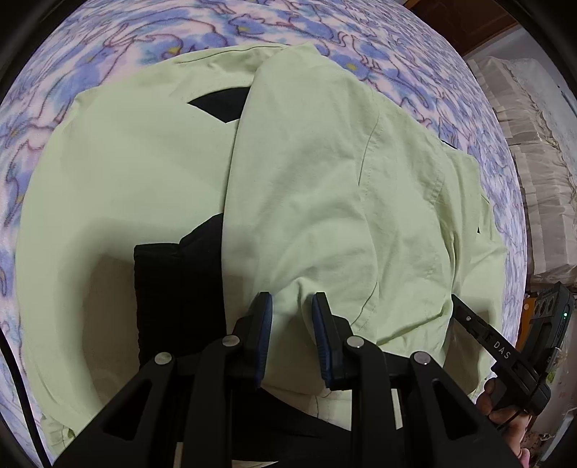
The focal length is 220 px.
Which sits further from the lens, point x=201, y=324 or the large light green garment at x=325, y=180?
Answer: the large light green garment at x=325, y=180
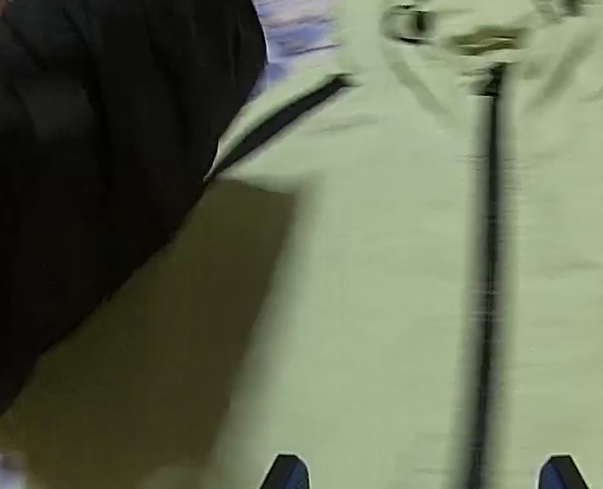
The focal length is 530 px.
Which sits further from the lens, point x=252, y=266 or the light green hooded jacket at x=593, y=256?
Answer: point x=252, y=266
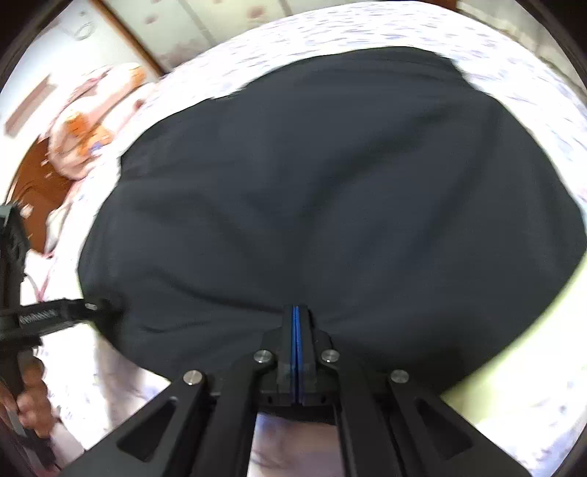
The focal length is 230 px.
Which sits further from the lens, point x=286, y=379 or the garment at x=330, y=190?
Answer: the garment at x=330, y=190
